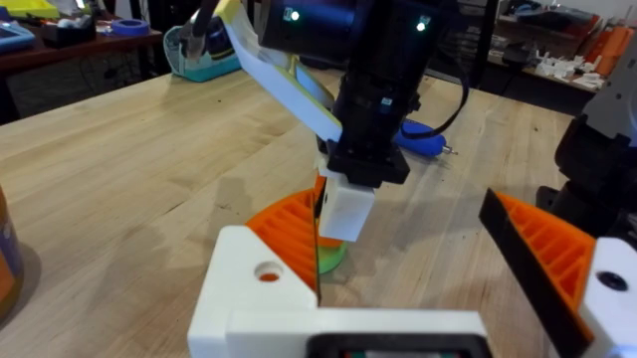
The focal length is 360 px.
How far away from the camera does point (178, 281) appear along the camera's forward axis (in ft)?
1.090

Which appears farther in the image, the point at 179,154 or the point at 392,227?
the point at 179,154

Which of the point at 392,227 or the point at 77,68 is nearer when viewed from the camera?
the point at 392,227

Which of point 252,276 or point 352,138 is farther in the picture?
point 352,138

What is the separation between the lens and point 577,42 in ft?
4.943

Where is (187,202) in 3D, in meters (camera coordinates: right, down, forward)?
(-0.148, 0.023, 0.419)

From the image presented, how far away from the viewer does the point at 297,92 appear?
0.836 ft

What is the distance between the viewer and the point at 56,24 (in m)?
1.090

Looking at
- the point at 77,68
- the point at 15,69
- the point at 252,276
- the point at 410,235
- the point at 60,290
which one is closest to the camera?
the point at 252,276

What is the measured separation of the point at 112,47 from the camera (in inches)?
48.78

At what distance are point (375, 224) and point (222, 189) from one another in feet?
0.626

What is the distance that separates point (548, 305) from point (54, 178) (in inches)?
19.44

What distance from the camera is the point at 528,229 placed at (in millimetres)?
138

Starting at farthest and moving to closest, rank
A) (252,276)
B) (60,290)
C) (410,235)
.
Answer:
(410,235), (60,290), (252,276)

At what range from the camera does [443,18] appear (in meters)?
0.218

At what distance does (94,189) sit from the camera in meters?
0.420

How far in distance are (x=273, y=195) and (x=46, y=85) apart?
7.965 feet

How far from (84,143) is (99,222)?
6.68 inches

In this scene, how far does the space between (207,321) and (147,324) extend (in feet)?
0.818

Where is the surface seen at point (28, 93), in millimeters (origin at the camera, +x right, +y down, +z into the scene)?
(-1646, -509, 2075)

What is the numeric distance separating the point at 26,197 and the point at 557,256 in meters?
0.483

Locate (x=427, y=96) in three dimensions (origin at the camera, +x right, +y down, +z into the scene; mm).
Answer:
(236, -181, 766)

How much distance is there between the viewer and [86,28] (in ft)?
3.790
